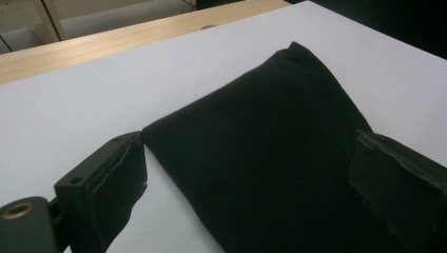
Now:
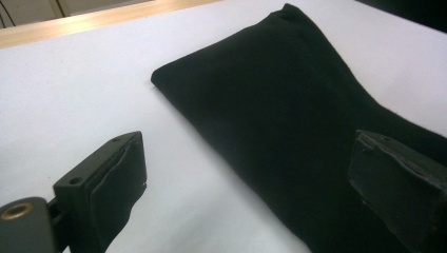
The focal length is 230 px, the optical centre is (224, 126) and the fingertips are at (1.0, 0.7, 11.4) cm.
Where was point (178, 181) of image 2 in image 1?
out of view
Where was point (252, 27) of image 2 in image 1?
[257, 70]
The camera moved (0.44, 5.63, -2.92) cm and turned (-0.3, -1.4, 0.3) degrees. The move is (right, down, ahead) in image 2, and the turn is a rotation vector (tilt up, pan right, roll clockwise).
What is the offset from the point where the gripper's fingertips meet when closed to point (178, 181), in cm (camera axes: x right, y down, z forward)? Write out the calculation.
Match in image 1: out of view, so can't triangulate
Depth by eye ≈ 16.9 cm
Right of the camera = (x − centre x) × depth ÷ focal length = (178 − 224) × 16.9 ÷ 230 = -3.4 cm
Down from the camera = (y − centre y) × depth ÷ focal length = (181 − 126) × 16.9 ÷ 230 = 4.0 cm
From the fingertips = (right, down, depth) − fingertips = (-3.4, 4.0, 16.9) − (1.0, 0.7, 11.4) = (-4.4, 3.3, 5.5) cm
Between the fingers? no
